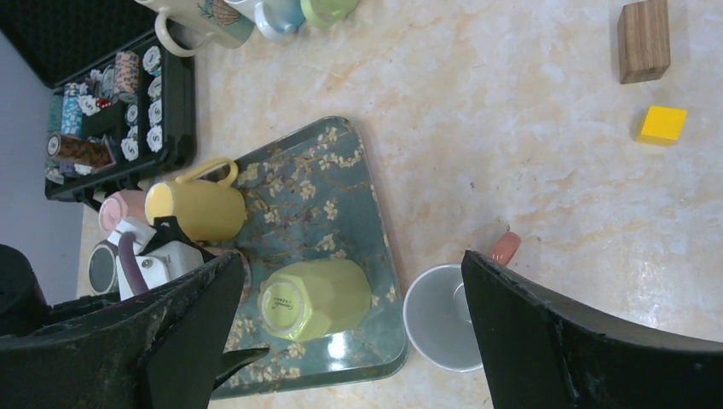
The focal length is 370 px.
As the frame is displayed, does the pink mug located at (124, 204) sit down or up from the green mug located at (330, 16)? Answer: down
to avoid bumping into the green mug located at (330, 16), should the gripper go left or right? Answer: right
So in this frame, is the gripper off to the left or the right of the pink mug located at (124, 204)? Answer: right
In the image, should the tray located at (304, 185) move up or down to reach the green mug located at (330, 16)? Answer: up
right or left: where does the pink mug located at (124, 204) have to go to get to the tray located at (304, 185)? Answer: right
Straight-line check: does the yellow mug located at (206, 206) lie within 800 mm of the fingertips? Answer: yes
